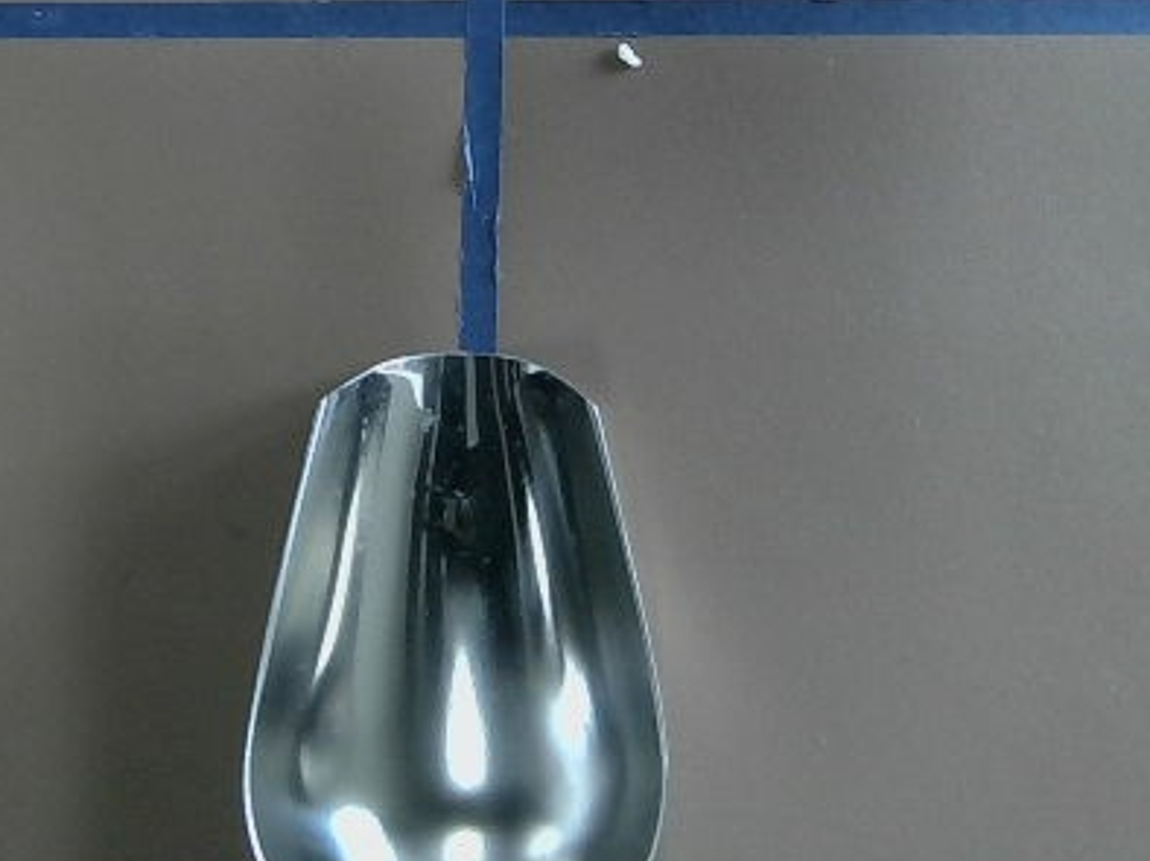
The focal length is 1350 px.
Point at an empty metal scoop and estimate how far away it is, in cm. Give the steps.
Pixel: (453, 684)
Edges: (261, 671), (652, 671)
Size in pixels = 652 - 261 = 391 px
Actual size ~ 9.4 cm
Depth = focal length * actual size / size in pixels = 1350 * 9.4 / 391 = 32.5 cm
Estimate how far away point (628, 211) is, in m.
0.354
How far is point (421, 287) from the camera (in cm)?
35.8
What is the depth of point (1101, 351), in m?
0.342
